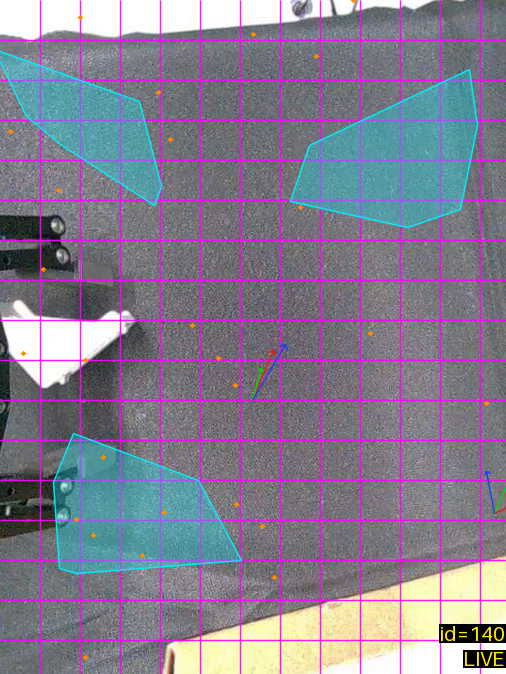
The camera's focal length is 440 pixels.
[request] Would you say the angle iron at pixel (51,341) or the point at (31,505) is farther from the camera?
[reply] angle iron at pixel (51,341)
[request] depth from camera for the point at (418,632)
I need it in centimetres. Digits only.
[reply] 18.3
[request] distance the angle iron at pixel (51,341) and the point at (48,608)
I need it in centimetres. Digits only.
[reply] 12.2
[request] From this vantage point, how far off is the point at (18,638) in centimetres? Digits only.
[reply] 19.5
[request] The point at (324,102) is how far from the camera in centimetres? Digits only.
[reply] 20.6
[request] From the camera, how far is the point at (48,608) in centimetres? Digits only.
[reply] 19.6
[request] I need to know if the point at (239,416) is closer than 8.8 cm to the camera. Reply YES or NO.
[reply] NO.
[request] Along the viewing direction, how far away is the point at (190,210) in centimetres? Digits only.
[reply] 19.9
